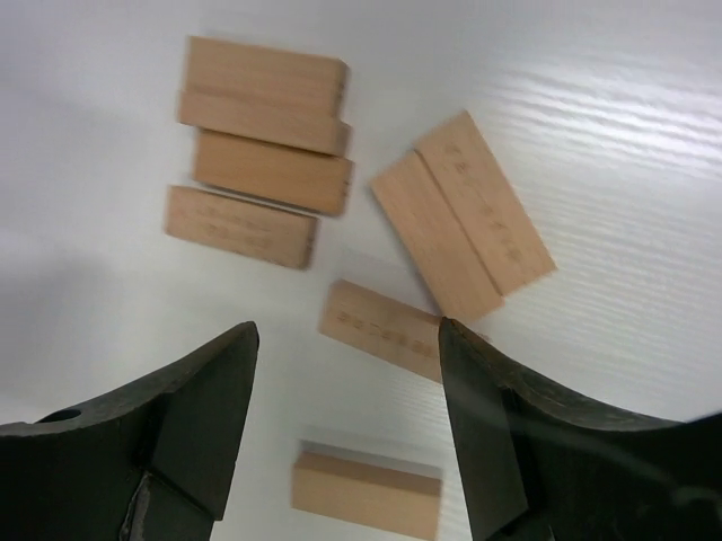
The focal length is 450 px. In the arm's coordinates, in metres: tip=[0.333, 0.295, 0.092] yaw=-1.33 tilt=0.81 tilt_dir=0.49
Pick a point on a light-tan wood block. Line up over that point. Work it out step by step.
Light-tan wood block: at (357, 493)
Spot straight below the gripper: (381, 306)
Error right in the picture ≈ -0.015 m
Error up in the picture ≈ -0.094 m
Picture right, in the arm's axes = (cos(yaw), sin(yaw)) = (cos(-1.33), sin(-1.33)) = (0.238, -0.971)
Picture up, in the arm's axes = (-sin(yaw), cos(yaw)) = (0.971, 0.238)
Move = error right × picture right + error up × picture up = -0.015 × (0.238, -0.971) + (-0.094) × (0.971, 0.238) = (-0.095, -0.008) m
New position = tip + move = (0.333, 0.295) + (-0.095, -0.008) = (0.238, 0.287) m
Distance to move = √((-0.095)² + (-0.008)²) = 0.095 m
Lined up before moving (within 0.02 m)? 0.095 ≥ 0.02, so no
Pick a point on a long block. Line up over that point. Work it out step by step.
Long block: at (301, 179)
Spot straight below the gripper: (381, 306)
Error right in the picture ≈ -0.034 m
Error up in the picture ≈ 0.057 m
Picture right, in the arm's axes = (cos(yaw), sin(yaw)) = (cos(-1.33), sin(-1.33)) = (0.238, -0.971)
Picture up, in the arm's axes = (-sin(yaw), cos(yaw)) = (0.971, 0.238)
Move = error right × picture right + error up × picture up = -0.034 × (0.238, -0.971) + 0.057 × (0.971, 0.238) = (0.047, 0.047) m
New position = tip + move = (0.333, 0.295) + (0.047, 0.047) = (0.380, 0.342) m
Distance to move = √(0.047² + 0.047²) = 0.066 m
Lined up before moving (within 0.02 m)? 0.066 ≥ 0.02, so no
